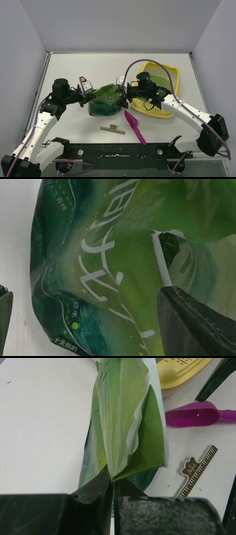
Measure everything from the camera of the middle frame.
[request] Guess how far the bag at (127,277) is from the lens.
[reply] 16.4 centimetres.
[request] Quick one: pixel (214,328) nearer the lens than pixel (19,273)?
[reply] Yep.
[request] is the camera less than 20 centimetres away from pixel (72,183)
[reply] Nope.
